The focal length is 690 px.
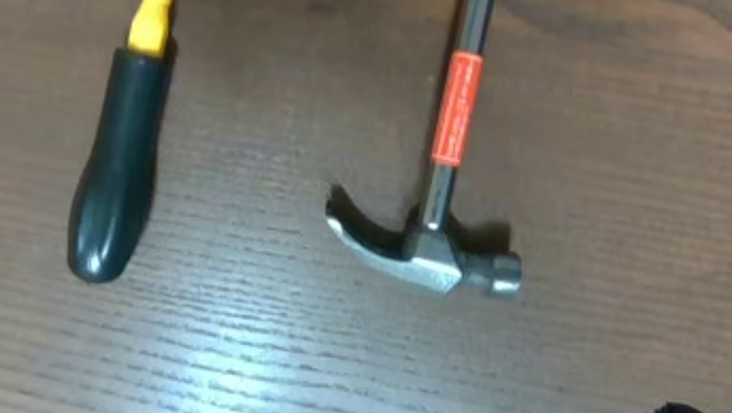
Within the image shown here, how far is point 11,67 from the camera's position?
0.223 m

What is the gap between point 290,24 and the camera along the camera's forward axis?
0.743 ft

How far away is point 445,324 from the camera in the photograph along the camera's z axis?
9.69 inches

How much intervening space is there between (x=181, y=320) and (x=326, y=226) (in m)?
0.061

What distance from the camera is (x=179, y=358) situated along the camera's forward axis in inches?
9.55

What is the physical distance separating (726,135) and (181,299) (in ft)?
0.635

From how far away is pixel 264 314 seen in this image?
24.2cm

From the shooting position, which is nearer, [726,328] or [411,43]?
[411,43]

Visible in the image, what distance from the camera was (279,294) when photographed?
241 millimetres

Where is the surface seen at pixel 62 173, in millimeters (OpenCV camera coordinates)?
(-105, -11, 230)

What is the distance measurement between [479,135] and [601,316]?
0.077 metres

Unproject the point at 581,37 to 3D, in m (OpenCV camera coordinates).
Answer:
(0.070, -0.056, 0.233)

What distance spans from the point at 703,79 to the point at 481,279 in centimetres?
9.9

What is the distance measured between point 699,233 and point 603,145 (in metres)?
0.045

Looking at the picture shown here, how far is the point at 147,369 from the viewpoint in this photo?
24.3cm

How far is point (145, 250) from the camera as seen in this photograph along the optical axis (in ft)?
0.774

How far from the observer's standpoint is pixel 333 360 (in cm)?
24.6

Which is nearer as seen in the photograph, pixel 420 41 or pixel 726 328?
pixel 420 41

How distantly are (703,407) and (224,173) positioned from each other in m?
0.188

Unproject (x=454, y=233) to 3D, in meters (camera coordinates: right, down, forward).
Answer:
(0.029, 0.009, 0.241)
